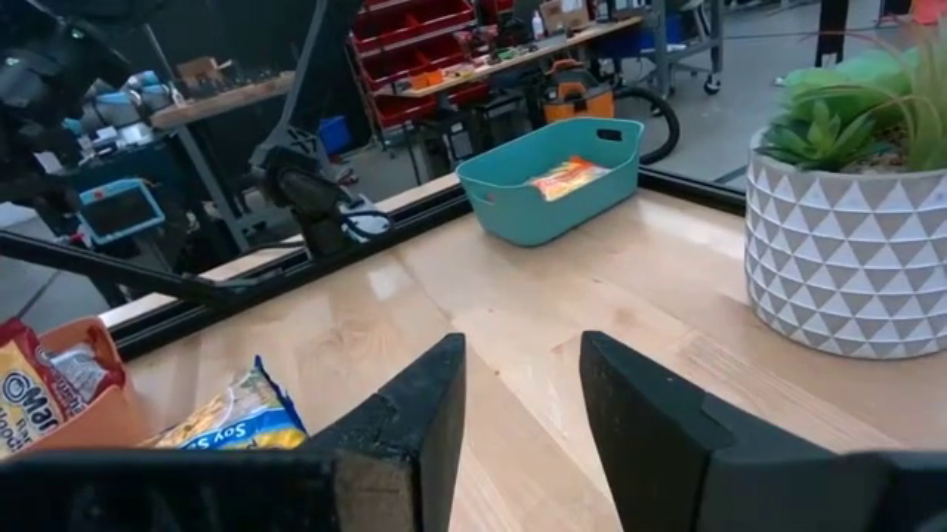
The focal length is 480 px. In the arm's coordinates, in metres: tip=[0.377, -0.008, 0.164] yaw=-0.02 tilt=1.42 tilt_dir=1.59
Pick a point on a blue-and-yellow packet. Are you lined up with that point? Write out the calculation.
Blue-and-yellow packet: pixel (237, 414)
Going straight down, the gripper lands: below the picture
Error right in the picture ≈ -0.216 m
Error up in the picture ≈ 0.148 m
Picture right, in the arm's axes = (cos(yaw), sin(yaw)) = (cos(-0.02), sin(-0.02)) = (1.000, -0.020)
Picture up, in the arm's axes = (-sin(yaw), cos(yaw)) = (0.020, 1.000)
Move = error right · picture right + error up · picture up = -0.216 · (1.000, -0.020) + 0.148 · (0.020, 1.000) = (-0.213, 0.152) m
Target = tip + move = (0.377, -0.008) + (-0.213, 0.152) = (0.164, 0.144) m
Distance to move = √((-0.213)² + 0.152²) = 0.262 m
Lined up (within 0.02 m)? 0.262 ≥ 0.02, so no
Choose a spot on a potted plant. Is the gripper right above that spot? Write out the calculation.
Potted plant: pixel (850, 192)
Going straight down, the gripper lands: below the picture
Error right in the picture ≈ 0.171 m
Error up in the picture ≈ 0.147 m
Picture right, in the arm's axes = (cos(yaw), sin(yaw)) = (cos(-0.02), sin(-0.02)) = (1.000, -0.020)
Picture up, in the arm's axes = (-sin(yaw), cos(yaw)) = (0.020, 1.000)
Move = error right · picture right + error up · picture up = 0.171 · (1.000, -0.020) + 0.147 · (0.020, 1.000) = (0.174, 0.144) m
Target = tip + move = (0.377, -0.008) + (0.174, 0.144) = (0.551, 0.136) m
Distance to move = √(0.174² + 0.144²) = 0.226 m
Lined up (within 0.02 m)? 0.226 ≥ 0.02, so no
